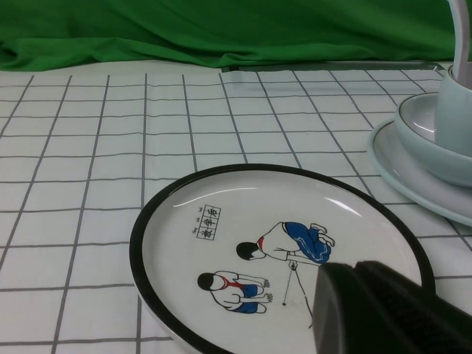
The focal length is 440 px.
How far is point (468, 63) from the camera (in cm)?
37.4
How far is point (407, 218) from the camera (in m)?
0.347
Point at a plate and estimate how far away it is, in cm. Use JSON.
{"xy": [239, 230], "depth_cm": 32.4}
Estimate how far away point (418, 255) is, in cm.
28.3
